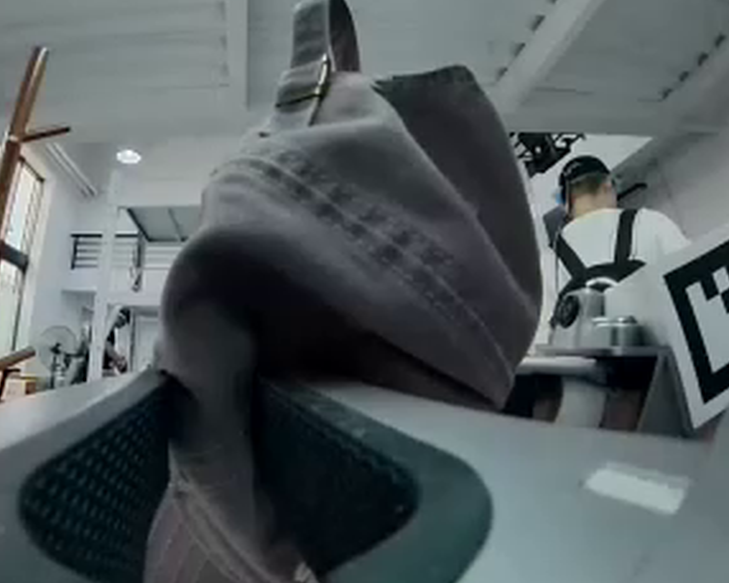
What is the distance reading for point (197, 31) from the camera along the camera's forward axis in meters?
1.635

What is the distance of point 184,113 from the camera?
6.602 feet

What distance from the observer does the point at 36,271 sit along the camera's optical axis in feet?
16.698

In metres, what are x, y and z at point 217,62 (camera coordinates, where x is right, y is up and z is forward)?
(-0.805, 1.366, 1.912)

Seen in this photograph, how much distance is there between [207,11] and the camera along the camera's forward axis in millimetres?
1522

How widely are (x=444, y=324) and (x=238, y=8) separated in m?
1.913

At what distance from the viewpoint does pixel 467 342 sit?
0.386 feet

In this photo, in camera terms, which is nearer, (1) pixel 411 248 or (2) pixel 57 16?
(1) pixel 411 248

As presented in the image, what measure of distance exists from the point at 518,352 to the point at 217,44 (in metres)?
2.315

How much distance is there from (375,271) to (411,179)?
28 mm

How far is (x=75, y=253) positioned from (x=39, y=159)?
6.807 feet

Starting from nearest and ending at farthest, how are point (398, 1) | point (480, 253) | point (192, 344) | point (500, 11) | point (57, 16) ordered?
point (192, 344) → point (480, 253) → point (57, 16) → point (398, 1) → point (500, 11)

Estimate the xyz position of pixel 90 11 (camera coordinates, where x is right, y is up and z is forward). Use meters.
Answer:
(-1.310, 1.411, 1.254)

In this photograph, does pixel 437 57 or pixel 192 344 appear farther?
pixel 437 57

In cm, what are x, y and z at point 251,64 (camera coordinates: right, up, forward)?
(-62.1, 138.1, 202.2)

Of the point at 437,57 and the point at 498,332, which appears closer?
the point at 498,332

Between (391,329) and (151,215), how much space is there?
180.2 centimetres

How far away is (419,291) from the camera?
0.110 metres

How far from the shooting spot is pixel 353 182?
10.5cm

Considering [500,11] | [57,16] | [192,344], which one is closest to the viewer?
[192,344]

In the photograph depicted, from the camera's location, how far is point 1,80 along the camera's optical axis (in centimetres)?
144.1

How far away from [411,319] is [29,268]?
7579mm

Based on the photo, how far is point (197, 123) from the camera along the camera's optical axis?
2.060 m
